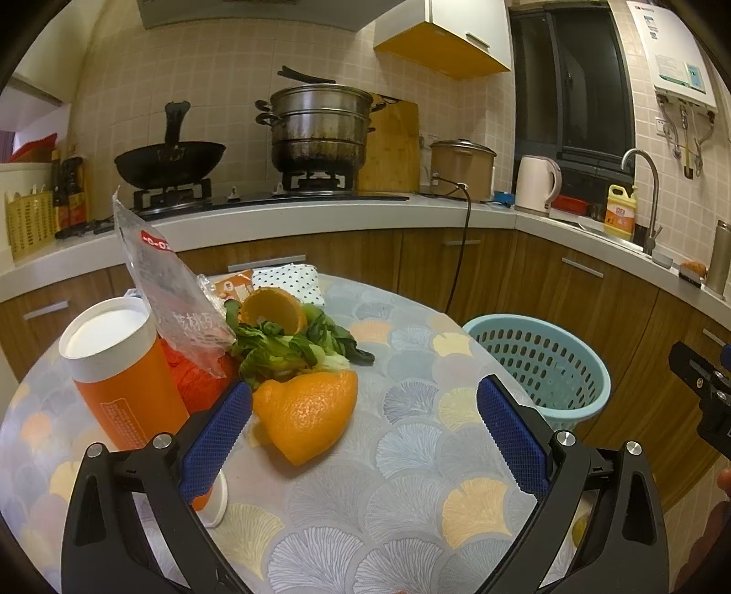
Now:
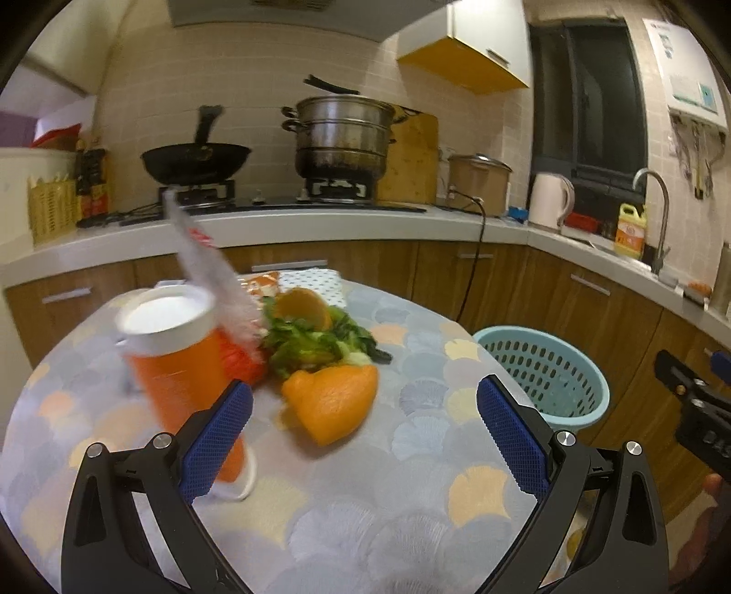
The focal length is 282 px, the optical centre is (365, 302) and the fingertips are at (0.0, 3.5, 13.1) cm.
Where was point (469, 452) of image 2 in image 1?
[464, 462]
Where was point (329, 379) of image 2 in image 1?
[302, 389]
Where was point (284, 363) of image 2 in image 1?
[253, 372]
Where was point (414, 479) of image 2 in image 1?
[402, 497]
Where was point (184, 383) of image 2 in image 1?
[127, 411]
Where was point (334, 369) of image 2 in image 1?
[307, 377]
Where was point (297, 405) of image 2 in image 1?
[267, 421]
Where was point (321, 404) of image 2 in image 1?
[293, 419]
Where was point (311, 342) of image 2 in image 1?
[281, 347]
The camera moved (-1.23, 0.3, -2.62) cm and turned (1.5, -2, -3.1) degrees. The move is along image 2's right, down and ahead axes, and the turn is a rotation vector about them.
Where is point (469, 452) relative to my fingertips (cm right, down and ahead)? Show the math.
Same point in image 1: (464, 462)
Lens distortion: too large to triangulate
Depth by eye: about 18.5 cm
Right of the camera: about 8.1 cm
Down from the camera: about 11.5 cm
From the fingertips = (right, down, depth) - fingertips = (8.1, 11.5, 18.5) - (0.0, 3.5, 13.1) = (8.1, 8.0, 5.4) cm
If I closed now, would that point be between the fingertips? no
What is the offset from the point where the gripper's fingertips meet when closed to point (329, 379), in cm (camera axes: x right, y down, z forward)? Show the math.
Same point in image 1: (302, 389)
Lens distortion: too large to triangulate
Depth by eye: about 20.3 cm
Right of the camera: about -2.7 cm
Down from the camera: about 5.7 cm
From the fingertips = (right, down, depth) - fingertips = (-2.7, 5.7, 20.3) - (0.0, 3.5, 13.1) = (-2.7, 2.2, 7.2) cm
If I closed now, would that point be between the fingertips? no
